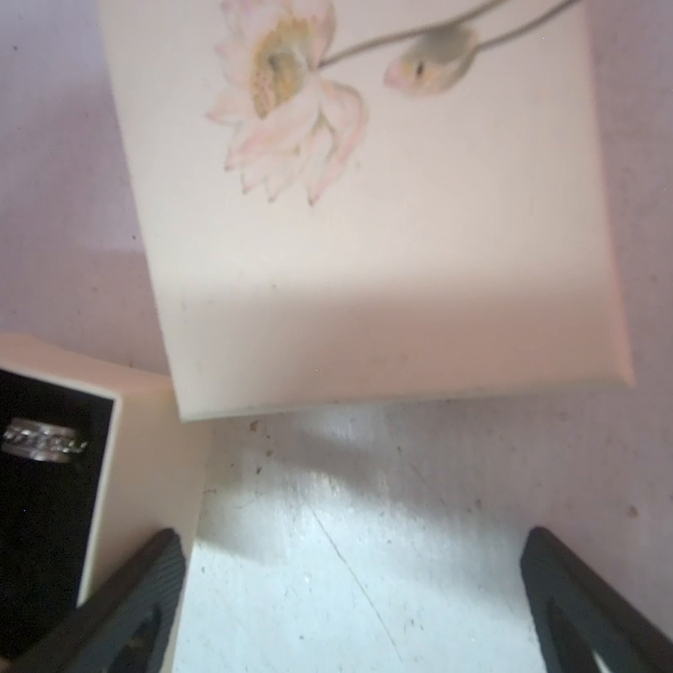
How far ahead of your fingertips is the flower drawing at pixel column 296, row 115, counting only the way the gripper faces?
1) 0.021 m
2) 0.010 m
1
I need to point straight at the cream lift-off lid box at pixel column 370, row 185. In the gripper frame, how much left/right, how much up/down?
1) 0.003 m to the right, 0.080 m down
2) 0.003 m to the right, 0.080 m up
2
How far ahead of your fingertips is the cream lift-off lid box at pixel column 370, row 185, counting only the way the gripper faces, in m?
0.012 m
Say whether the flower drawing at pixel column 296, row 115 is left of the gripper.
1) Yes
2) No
1
